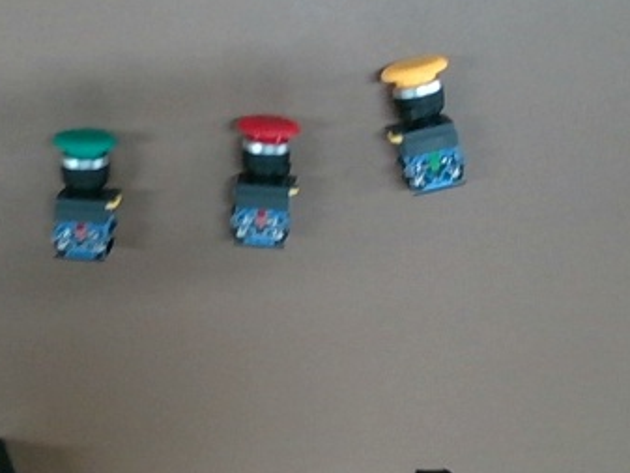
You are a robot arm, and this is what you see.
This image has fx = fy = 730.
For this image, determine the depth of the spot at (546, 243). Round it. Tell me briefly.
Depth: 49 cm.
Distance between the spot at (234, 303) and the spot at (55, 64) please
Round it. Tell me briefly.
I get 19 cm.
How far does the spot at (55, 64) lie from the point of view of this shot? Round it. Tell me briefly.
I'd estimate 43 cm.
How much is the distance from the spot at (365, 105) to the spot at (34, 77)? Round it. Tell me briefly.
Looks like 21 cm.
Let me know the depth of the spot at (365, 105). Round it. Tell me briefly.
Roughly 46 cm.
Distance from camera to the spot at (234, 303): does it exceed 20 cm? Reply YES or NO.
YES
